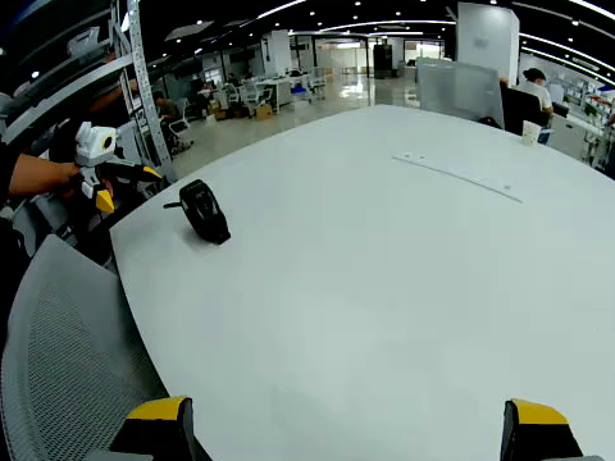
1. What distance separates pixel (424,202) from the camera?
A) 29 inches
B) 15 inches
B)
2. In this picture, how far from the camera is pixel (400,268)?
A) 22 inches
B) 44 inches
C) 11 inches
C)
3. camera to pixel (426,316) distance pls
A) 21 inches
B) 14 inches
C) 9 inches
C)
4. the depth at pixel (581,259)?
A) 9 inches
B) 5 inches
A)
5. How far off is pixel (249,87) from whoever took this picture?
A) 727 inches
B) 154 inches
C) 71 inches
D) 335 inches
B)
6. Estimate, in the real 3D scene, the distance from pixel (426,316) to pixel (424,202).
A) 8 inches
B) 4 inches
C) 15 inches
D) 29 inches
A)
